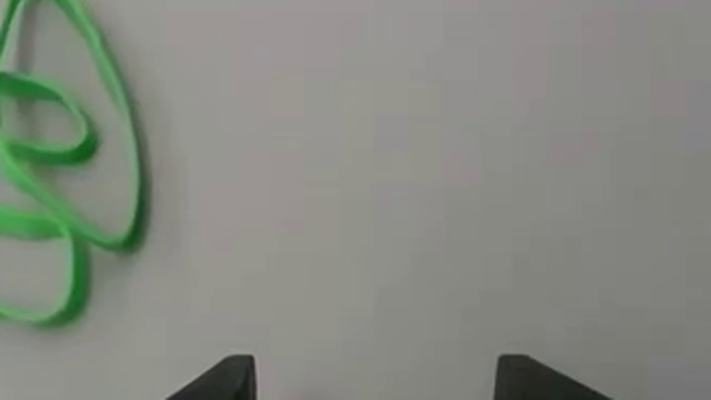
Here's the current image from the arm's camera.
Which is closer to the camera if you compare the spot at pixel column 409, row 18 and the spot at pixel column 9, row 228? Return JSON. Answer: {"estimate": "spot at pixel column 9, row 228"}
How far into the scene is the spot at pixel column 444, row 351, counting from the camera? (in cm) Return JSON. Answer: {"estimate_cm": 13.8}
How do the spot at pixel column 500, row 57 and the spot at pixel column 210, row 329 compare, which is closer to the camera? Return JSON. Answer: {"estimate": "spot at pixel column 210, row 329"}
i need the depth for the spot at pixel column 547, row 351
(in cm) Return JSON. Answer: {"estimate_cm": 13.8}
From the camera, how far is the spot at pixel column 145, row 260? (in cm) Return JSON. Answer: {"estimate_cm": 14.4}
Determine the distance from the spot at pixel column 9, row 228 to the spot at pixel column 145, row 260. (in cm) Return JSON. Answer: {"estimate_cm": 3.1}
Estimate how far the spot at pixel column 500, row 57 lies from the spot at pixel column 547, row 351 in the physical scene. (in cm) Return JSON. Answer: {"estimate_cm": 7.1}
